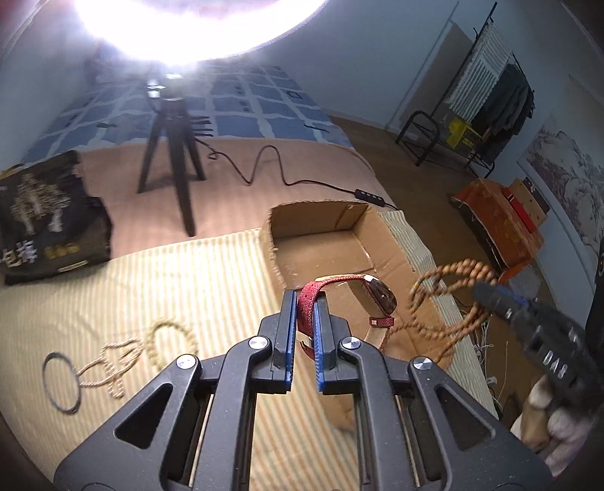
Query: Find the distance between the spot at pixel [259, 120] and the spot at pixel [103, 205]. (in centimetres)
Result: approx. 47.2 cm
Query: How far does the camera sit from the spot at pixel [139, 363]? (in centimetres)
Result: approx. 16.9 cm
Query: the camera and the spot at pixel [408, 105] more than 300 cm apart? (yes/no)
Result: no
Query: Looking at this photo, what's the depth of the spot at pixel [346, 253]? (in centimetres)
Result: approx. 33.9 cm
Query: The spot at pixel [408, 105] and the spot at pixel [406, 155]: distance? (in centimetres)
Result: approx. 55.4 cm
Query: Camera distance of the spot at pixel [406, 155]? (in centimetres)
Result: approx. 164.2 cm
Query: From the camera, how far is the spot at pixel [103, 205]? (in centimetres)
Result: approx. 21.0 cm
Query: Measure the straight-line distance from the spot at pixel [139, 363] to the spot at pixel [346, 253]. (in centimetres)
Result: approx. 30.7 cm
